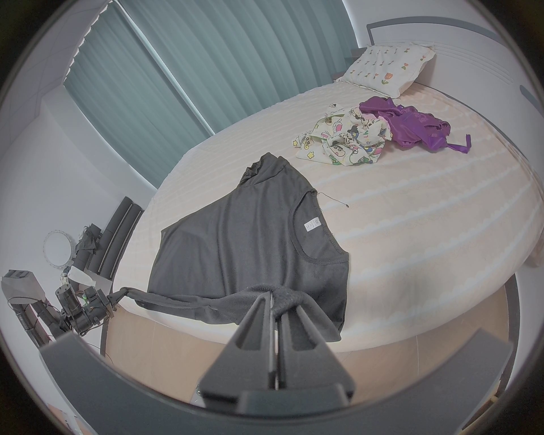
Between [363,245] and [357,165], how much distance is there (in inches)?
8.41

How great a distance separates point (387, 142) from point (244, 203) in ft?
1.487

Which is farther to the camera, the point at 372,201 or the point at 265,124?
the point at 265,124

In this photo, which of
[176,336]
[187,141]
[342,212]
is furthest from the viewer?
[187,141]

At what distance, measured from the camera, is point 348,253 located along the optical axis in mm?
227

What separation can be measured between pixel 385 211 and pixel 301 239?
6.78 inches

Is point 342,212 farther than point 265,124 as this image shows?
No

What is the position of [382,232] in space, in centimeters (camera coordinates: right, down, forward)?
(19.5, 2.5, 22.0)

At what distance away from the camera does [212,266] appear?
327 mm

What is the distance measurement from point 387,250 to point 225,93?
1.772 m

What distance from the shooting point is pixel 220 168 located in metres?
0.650

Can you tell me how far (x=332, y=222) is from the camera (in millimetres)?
275

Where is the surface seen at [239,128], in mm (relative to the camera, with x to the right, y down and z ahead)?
(-236, -651, 964)

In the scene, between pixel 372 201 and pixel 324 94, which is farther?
pixel 324 94

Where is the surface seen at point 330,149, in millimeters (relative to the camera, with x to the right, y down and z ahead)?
(155, -179, 350)

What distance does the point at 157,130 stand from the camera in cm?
139.1

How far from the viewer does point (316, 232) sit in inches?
10.88

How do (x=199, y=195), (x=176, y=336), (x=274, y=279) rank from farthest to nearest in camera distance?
(x=176, y=336) → (x=199, y=195) → (x=274, y=279)

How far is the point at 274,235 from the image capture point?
30.9 cm

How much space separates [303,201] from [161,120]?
6.737 feet

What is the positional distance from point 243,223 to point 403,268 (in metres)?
0.342

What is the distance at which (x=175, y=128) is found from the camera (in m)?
1.425

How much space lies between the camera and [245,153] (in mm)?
630
